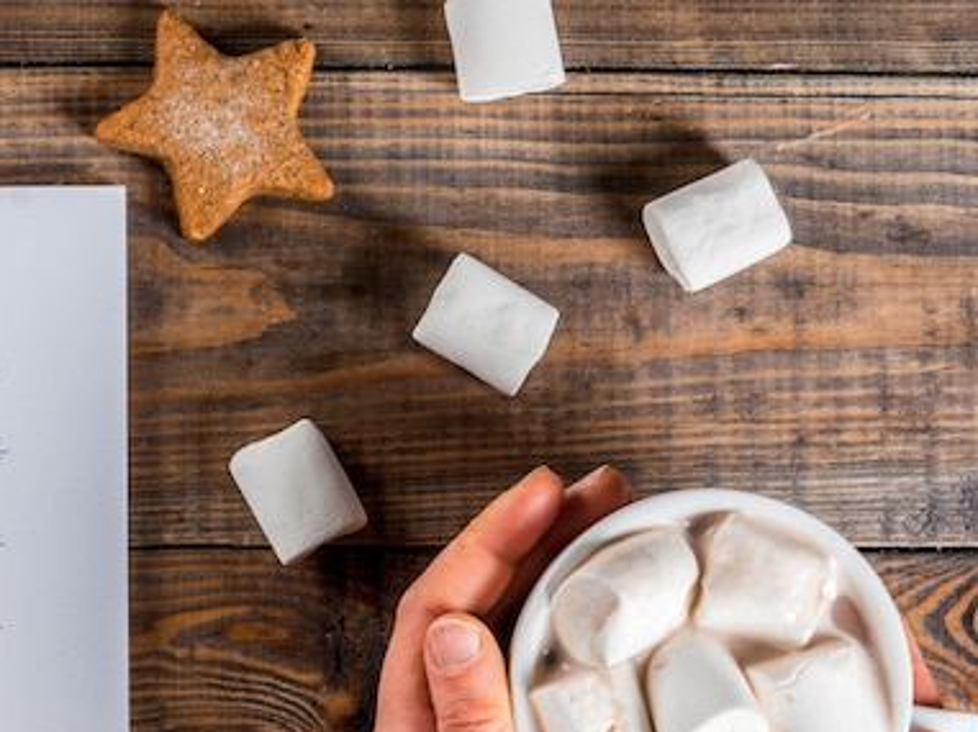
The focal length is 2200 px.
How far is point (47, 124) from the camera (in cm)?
64.3
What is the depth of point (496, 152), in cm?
64.1
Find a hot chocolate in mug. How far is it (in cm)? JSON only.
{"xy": [714, 689], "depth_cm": 54.4}
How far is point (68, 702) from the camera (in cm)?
64.1
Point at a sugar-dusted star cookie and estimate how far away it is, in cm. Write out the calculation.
Pixel: (222, 127)
Edges: (152, 83), (332, 193)
Apparent size = sqrt((332 - 152)**2 + (193 - 83)**2) = 211 px
Real size ~ 6.0 cm
Distance = focal length * real size / apparent size = 2200 * 6.0 / 211 = 62.6 cm
